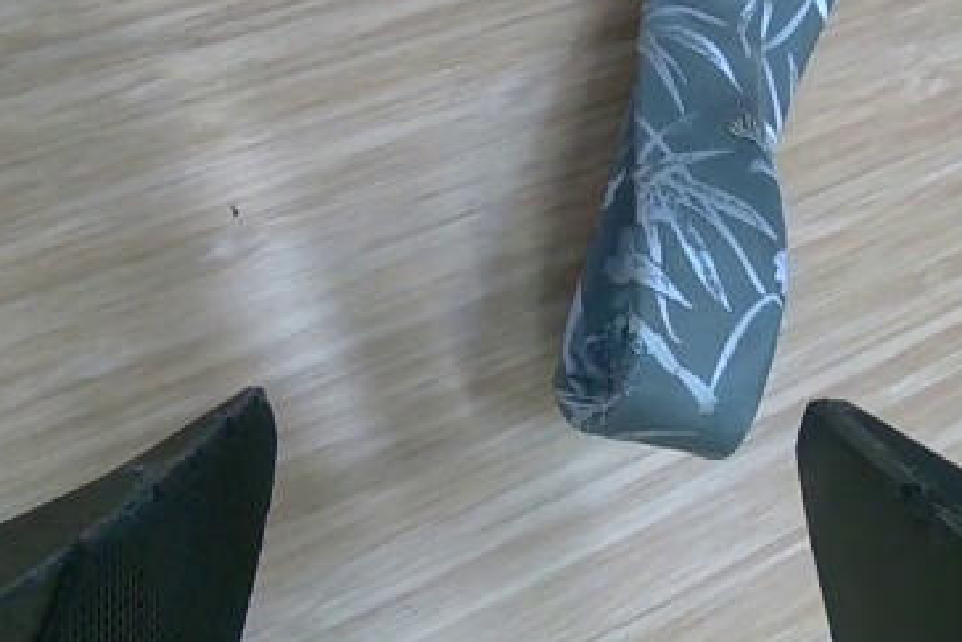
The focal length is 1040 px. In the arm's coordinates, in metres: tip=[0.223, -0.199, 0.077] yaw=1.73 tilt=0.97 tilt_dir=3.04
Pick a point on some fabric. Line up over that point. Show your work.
Fabric: pixel (680, 297)
Going straight down, the gripper lands at: (432, 400)
Gap right in the image: about 0.035 m
Gap up in the image: about 0.020 m
Image right, in the arm's axes = (cos(yaw), sin(yaw)) = (cos(1.73), sin(1.73)) = (-0.159, 0.987)
Image up, in the arm's axes = (-sin(yaw), cos(yaw)) = (-0.987, -0.159)
Move = gap right * image right + gap up * image up = 0.035 * (-0.159, 0.987) + 0.020 * (-0.987, -0.159) = (-0.025, 0.031) m
Goal = tip + move = (0.223, -0.199) + (-0.025, 0.031) = (0.198, -0.168) m
Distance to move = sqrt((-0.025)^2 + 0.031^2) = 0.040 m
Lined up already (within 0.02 m)? 0.040 >= 0.02, so no
